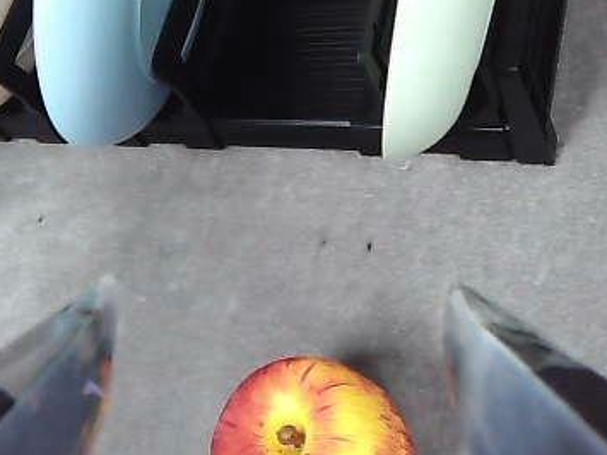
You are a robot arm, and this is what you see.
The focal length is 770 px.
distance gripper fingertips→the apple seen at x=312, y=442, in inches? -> 6.1 inches away.
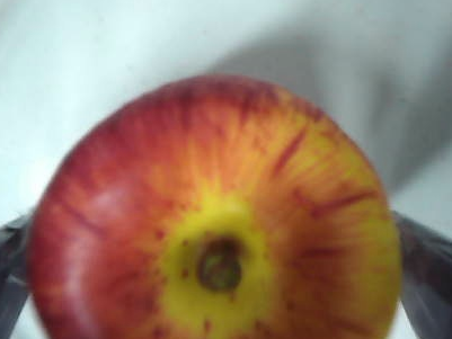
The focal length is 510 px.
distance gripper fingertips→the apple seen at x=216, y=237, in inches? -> 2.1 inches away.
